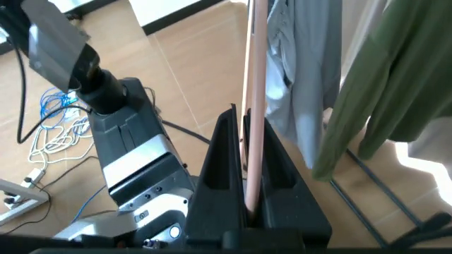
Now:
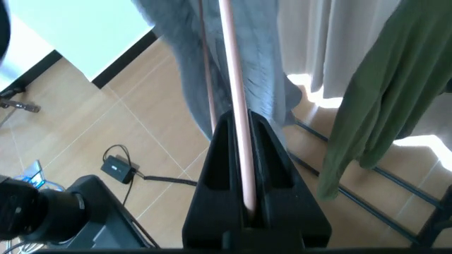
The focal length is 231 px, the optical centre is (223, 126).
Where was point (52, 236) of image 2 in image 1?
[97, 106]
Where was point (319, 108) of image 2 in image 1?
hidden
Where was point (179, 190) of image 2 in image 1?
[190, 142]
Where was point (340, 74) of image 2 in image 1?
hidden
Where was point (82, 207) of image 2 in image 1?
[124, 94]
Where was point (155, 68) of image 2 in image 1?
[201, 32]
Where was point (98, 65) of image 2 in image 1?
[152, 14]
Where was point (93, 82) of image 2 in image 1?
[143, 28]
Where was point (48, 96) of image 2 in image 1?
[99, 29]
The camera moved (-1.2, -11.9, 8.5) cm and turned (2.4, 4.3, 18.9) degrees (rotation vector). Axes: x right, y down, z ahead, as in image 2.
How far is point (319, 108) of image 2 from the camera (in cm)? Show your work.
Same point in image 1: hidden, so can't triangulate
Depth by eye: about 106.4 cm
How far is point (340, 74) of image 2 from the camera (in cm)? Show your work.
Same point in image 1: hidden, so can't triangulate
Depth by eye: about 87.9 cm
